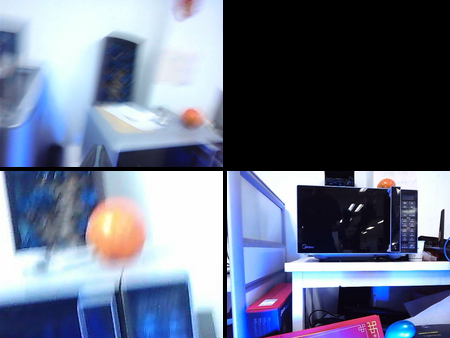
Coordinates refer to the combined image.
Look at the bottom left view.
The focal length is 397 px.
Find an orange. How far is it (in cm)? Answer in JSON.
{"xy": [115, 228], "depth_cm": 48.8}
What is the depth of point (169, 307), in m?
0.442
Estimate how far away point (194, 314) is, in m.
0.449
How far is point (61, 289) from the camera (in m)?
0.437
